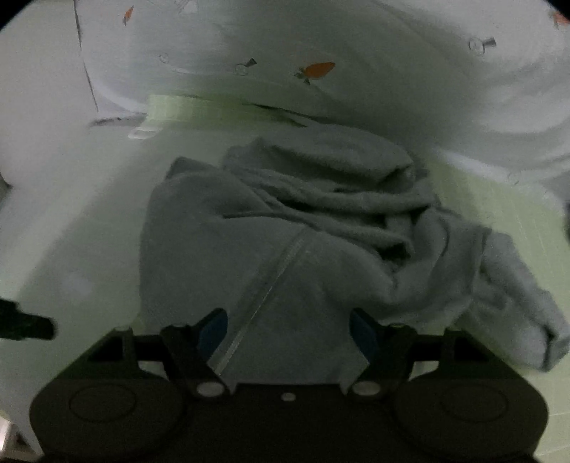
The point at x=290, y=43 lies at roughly 34.8cm from the camera.
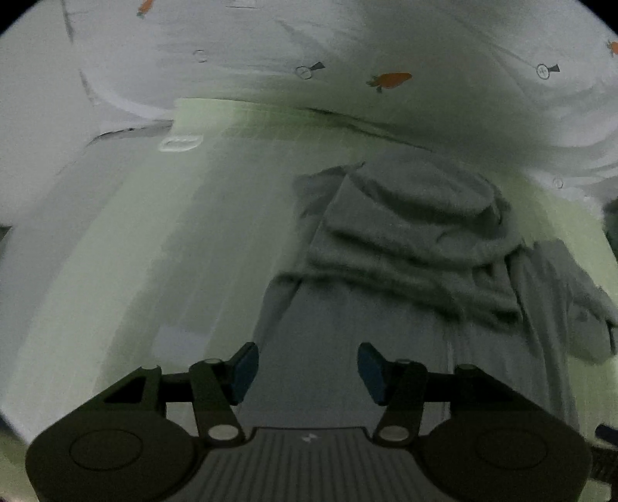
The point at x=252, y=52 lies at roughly 38.7cm from the camera.
